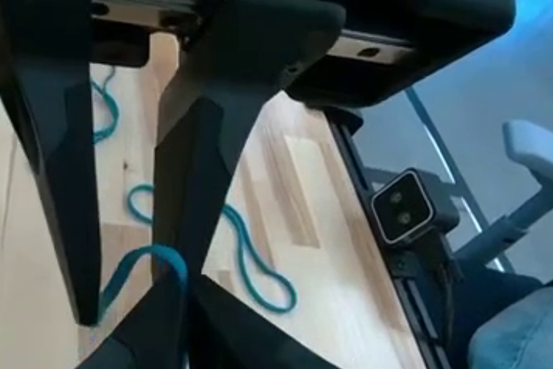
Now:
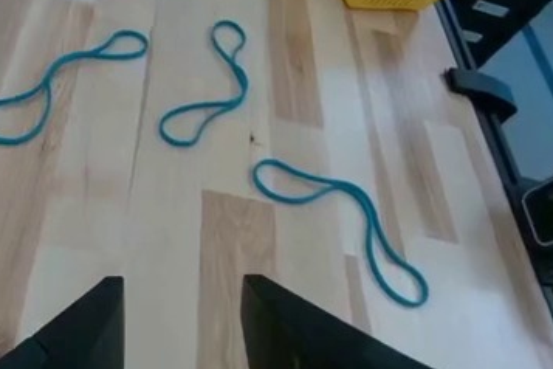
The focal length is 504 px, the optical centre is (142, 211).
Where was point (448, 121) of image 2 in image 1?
[306, 135]
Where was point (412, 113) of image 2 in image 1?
[274, 130]
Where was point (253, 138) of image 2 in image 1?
[126, 165]
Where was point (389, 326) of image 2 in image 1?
hidden
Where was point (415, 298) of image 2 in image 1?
[285, 304]
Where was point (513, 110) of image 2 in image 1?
[360, 122]
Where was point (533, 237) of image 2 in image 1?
[382, 236]
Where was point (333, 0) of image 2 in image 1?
hidden
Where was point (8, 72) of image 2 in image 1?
out of view
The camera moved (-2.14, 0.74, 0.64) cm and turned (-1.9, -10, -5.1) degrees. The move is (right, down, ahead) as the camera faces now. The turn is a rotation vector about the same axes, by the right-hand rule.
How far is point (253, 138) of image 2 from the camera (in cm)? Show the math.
In image 1: (126, 165)
Lens distortion: small
Without the rotation = (126, 165) rotated by (1.9, 10, 5.1) degrees = (219, 150)
Disparity in x = 219 − 253 = -34 px
Pixels from centre = 219 − 142 = 77 px
Depth = (focal length × move right − pixels from centre × move ahead) ÷ disparity = (504 × (-2.14) − 77 × 0.64) ÷ (-34) = (-1078.56 − 49.28) ÷ (-34) = -1127.84 ÷ (-34) = 33.2 cm
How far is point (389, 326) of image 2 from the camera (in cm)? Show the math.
In image 1: hidden, so can't triangulate
Estimated depth ≈ 28.2 cm
